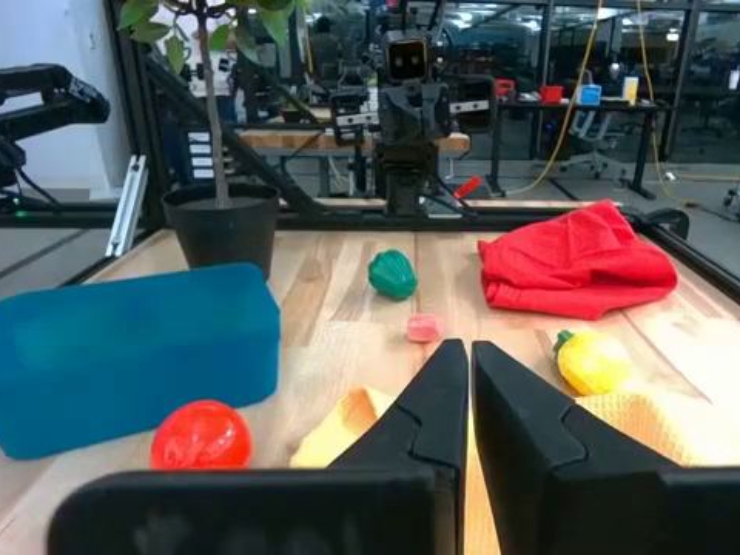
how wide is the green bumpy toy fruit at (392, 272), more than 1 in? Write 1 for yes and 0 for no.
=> 1
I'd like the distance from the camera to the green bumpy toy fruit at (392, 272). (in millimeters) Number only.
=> 520
